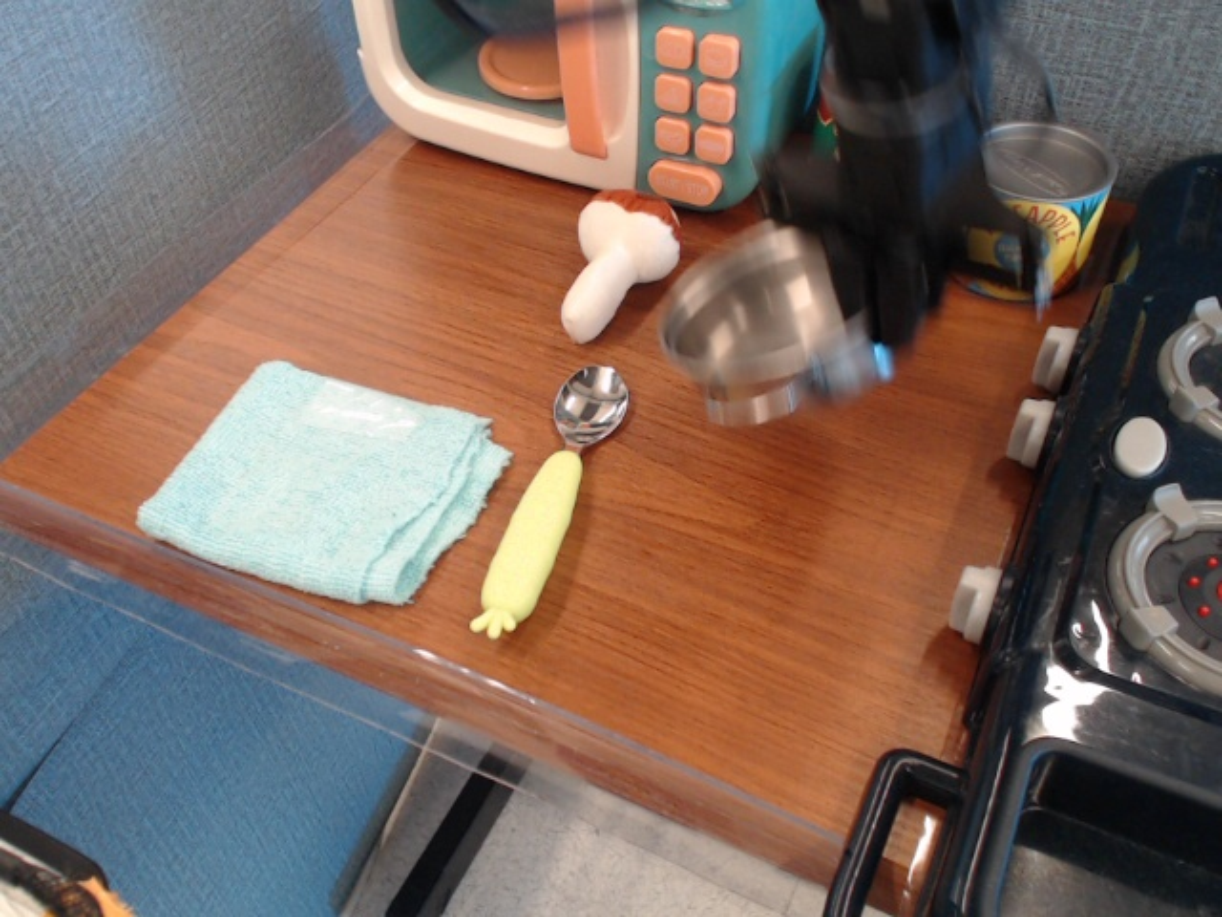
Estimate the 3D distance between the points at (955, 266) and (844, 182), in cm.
4.5
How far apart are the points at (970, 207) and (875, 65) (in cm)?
6.1
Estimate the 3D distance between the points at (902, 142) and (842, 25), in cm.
3.8
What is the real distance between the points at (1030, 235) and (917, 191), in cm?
3.6
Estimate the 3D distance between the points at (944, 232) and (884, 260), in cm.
3.5
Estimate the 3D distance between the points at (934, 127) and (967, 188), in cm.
3.2
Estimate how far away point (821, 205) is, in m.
0.397
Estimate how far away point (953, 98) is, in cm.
32.6
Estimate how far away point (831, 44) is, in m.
0.324
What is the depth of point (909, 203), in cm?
35.1
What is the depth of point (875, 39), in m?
0.314
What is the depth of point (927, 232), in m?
0.357
